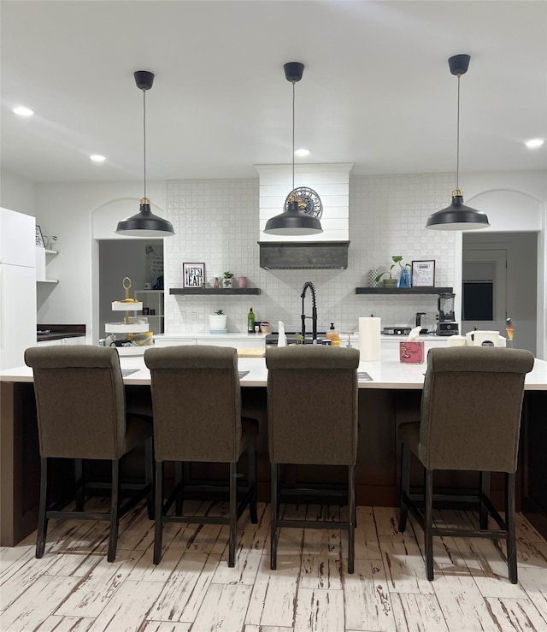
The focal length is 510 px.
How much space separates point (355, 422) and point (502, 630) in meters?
0.97

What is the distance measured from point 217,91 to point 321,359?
2224mm

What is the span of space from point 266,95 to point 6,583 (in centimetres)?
325

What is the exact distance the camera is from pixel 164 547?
2.64 m

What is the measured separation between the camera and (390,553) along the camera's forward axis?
2561mm

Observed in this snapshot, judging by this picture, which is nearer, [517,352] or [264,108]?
[517,352]

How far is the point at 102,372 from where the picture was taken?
2.46 m

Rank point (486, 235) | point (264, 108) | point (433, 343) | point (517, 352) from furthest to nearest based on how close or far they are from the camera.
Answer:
1. point (486, 235)
2. point (433, 343)
3. point (264, 108)
4. point (517, 352)

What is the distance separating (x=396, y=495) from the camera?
3035 mm

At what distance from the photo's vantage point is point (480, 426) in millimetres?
2299

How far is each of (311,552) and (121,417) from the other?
1.17 meters

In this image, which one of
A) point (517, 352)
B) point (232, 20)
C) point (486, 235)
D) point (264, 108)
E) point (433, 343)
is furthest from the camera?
point (486, 235)

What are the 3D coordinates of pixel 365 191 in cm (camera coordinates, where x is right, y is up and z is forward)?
(105, 142, 589)

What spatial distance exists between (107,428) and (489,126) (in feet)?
12.3

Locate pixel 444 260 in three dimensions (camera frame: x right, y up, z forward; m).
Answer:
(1.93, 0.63, 5.80)

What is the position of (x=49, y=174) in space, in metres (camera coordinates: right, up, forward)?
(-2.54, 1.60, 5.80)

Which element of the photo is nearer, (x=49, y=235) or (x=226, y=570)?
(x=226, y=570)

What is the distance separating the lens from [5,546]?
2.66 meters

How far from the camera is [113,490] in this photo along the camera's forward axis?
2516 mm

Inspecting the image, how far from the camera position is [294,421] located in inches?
94.5

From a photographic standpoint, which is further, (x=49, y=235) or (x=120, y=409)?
(x=49, y=235)

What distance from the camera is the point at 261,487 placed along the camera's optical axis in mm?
3105

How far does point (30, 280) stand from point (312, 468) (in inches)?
138
